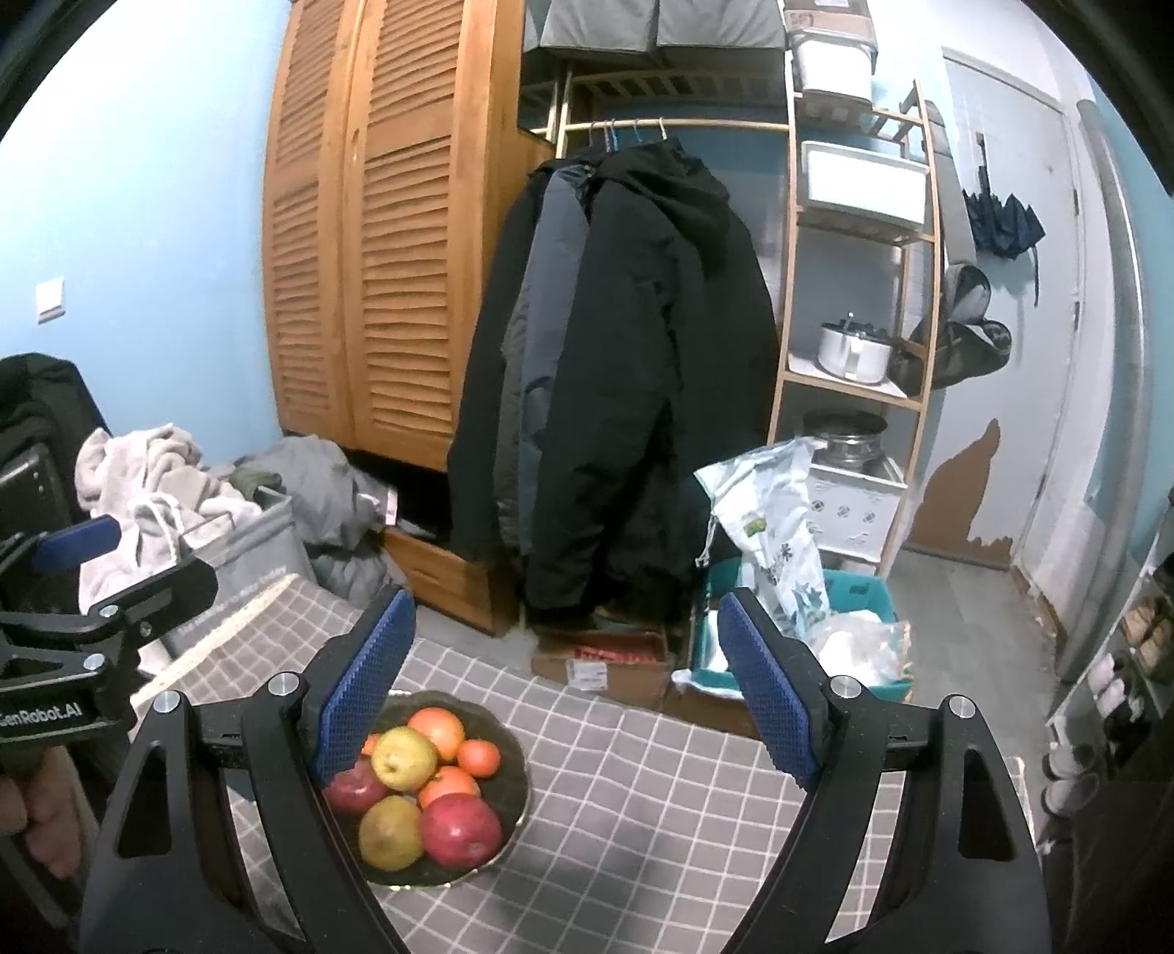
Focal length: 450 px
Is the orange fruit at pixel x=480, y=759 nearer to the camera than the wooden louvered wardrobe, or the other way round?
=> The orange fruit.
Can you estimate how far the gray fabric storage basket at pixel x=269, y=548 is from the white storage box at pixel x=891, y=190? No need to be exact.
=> 1169 mm.
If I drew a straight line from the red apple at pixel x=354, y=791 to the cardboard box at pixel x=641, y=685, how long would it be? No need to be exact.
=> 604 mm.
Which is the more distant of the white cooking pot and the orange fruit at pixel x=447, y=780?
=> The white cooking pot.
